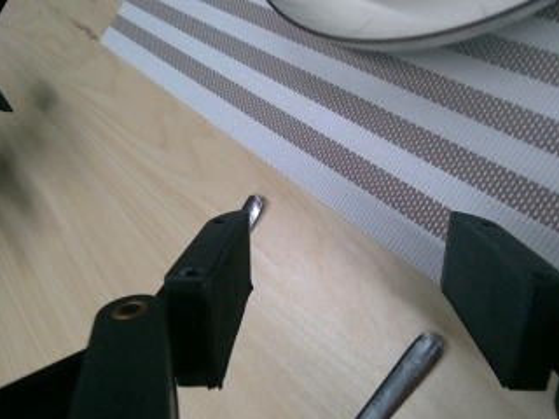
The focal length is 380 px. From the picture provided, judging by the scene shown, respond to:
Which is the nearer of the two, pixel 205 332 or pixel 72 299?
pixel 205 332

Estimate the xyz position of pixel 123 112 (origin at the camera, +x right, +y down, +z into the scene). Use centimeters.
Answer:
(-10.6, -6.6, 26.8)

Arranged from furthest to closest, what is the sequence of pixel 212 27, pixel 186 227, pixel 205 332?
pixel 212 27 > pixel 186 227 > pixel 205 332

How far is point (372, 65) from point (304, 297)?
109mm

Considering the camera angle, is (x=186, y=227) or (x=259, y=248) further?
(x=186, y=227)

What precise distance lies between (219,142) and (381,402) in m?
0.149

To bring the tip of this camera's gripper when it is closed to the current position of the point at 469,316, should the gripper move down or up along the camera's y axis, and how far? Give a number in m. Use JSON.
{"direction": "down", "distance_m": 0.018}

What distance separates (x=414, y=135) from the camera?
0.152m

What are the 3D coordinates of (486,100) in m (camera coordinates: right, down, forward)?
(0.080, -0.042, 0.140)

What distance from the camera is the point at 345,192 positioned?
163 mm

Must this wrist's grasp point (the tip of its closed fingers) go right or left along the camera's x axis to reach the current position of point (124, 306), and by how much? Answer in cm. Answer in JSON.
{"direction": "left", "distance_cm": 4.5}

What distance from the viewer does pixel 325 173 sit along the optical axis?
0.171m

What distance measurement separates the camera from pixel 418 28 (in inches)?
5.93

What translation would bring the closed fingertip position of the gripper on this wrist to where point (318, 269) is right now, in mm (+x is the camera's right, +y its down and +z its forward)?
(-1, 19, 51)

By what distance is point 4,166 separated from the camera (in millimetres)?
343

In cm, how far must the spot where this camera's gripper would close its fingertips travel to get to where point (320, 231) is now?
5.5

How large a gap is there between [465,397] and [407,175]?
83 millimetres

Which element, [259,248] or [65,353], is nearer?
[259,248]

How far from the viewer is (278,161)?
18.7 centimetres

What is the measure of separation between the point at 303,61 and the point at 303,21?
3.4 cm

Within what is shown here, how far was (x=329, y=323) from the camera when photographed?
0.154 metres

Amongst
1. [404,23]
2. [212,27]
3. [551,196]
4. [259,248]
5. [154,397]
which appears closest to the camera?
[154,397]

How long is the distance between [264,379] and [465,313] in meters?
0.105

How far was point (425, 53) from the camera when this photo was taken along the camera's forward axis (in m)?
0.158

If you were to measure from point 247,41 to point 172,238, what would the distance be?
119 mm

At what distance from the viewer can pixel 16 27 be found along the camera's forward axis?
15.76 inches

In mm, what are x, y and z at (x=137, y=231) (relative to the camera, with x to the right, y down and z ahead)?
(-83, 13, 231)
